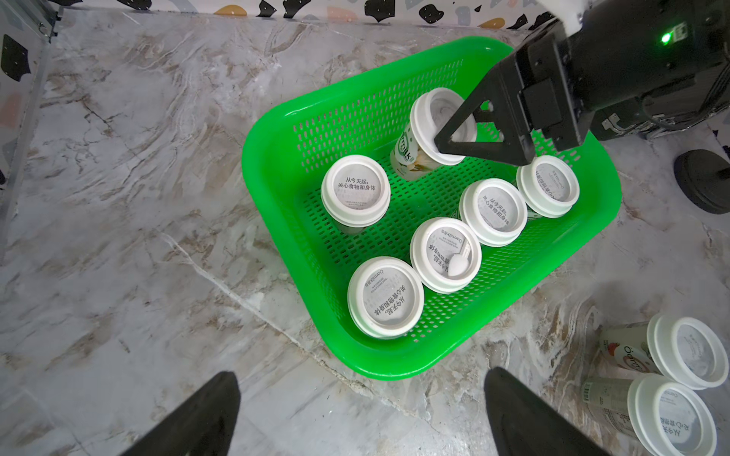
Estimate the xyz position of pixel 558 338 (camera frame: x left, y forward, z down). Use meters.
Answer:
(-0.253, 0.327, 0.121)

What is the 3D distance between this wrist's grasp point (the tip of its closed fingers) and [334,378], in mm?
206

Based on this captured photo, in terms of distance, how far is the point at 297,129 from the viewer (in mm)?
271

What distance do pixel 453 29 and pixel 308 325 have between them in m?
0.558

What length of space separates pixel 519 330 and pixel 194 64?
1.857 ft

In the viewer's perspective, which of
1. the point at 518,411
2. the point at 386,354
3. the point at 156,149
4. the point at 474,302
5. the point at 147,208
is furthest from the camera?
the point at 156,149

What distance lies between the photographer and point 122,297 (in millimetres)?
273

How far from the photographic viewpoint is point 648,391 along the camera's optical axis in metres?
0.249

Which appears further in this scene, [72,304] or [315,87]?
[315,87]

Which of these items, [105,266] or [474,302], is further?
[105,266]

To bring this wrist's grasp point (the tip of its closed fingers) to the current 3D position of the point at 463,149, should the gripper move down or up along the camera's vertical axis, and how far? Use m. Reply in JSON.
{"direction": "up", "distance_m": 0.119}

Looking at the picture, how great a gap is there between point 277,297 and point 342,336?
0.122 metres

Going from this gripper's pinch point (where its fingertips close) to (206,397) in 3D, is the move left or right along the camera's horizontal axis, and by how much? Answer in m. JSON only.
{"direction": "left", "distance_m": 0.048}

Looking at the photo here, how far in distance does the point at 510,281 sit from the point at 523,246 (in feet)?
0.232

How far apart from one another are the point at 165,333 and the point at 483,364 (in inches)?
14.05

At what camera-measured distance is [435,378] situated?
0.958ft

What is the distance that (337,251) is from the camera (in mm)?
313

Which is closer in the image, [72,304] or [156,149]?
[72,304]

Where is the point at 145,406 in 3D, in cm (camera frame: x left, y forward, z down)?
(21.0, 24.8, 15.3)

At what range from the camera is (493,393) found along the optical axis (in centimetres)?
8.8

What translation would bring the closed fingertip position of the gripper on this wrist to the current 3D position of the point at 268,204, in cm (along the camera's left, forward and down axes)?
(8.0, 12.9, -7.7)

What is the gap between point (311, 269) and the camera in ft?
0.717

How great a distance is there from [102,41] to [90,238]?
0.920ft

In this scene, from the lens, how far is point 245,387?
0.867ft

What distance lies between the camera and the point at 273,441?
0.833ft

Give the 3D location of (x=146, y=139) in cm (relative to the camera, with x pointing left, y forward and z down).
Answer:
(27.5, 32.8, -11.8)

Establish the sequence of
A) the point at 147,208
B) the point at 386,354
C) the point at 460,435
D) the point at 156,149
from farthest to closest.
the point at 156,149, the point at 147,208, the point at 460,435, the point at 386,354
